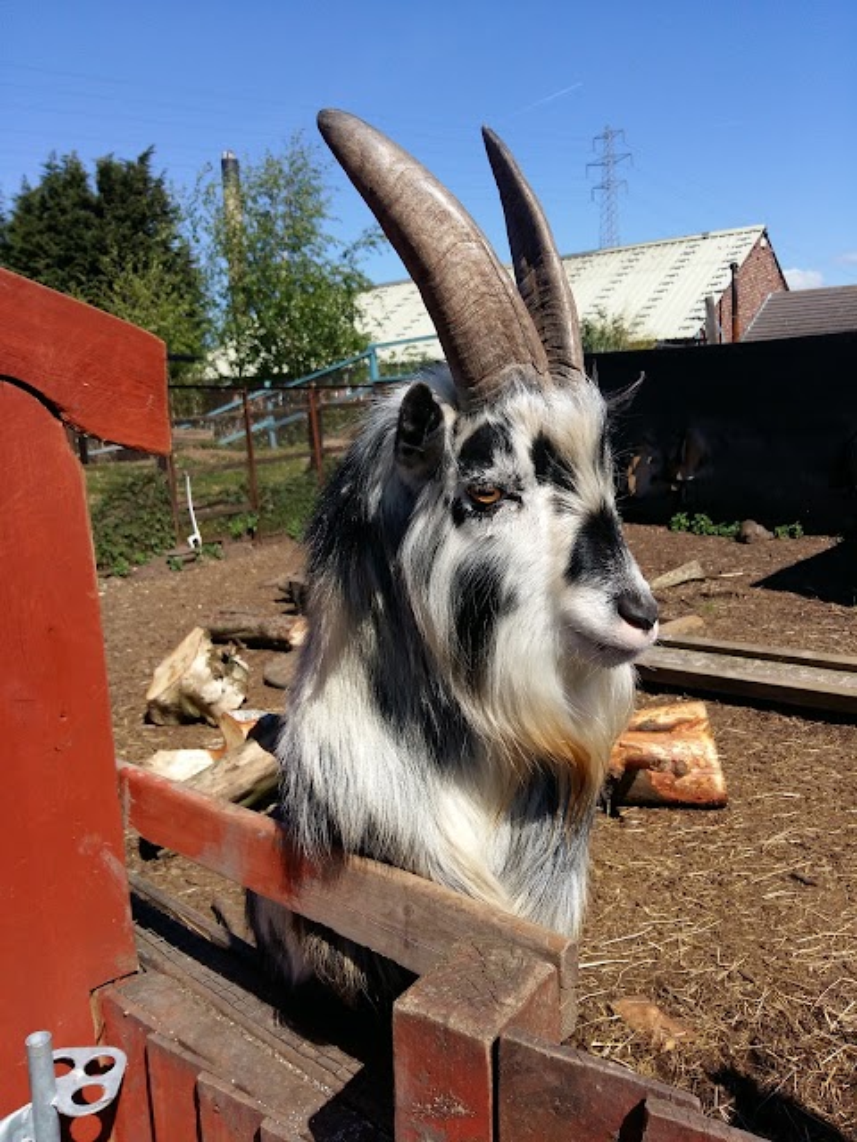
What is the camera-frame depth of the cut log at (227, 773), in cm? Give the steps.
Edge pixels: (202, 794), (273, 754)
Actual span across the line of sight ≈ 31.7 cm
Span in the image = √((273 − 202)² + (794 − 754)²) = 81 px
Focal length ≈ 930 px
Depth = focal length × actual span ÷ span in the image = 930 × 31.7 ÷ 81 = 364.0 cm
